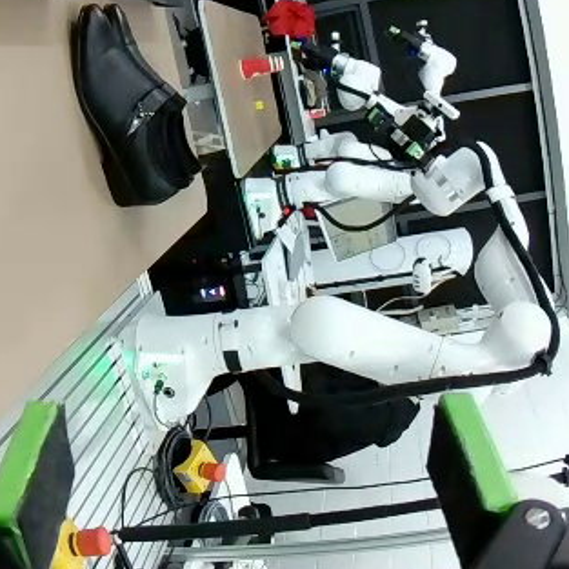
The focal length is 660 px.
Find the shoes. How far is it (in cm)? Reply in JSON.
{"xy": [128, 108], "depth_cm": 80.1}
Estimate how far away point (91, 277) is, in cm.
74.9
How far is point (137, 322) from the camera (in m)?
1.149
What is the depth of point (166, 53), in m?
1.168
